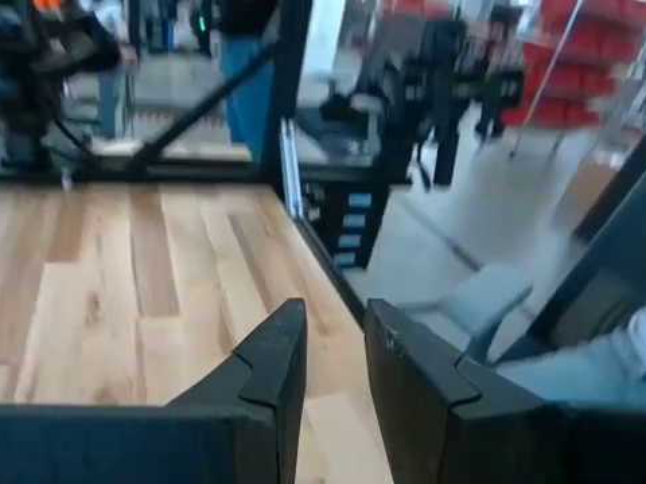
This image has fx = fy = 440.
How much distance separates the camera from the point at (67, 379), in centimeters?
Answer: 34.1 cm
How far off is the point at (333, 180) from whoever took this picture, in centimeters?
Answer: 78.4 cm
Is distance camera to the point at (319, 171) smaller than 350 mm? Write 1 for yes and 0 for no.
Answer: 0
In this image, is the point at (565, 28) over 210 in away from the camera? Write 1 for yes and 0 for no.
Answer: 0
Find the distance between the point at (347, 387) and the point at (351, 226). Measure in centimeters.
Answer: 47.4 cm
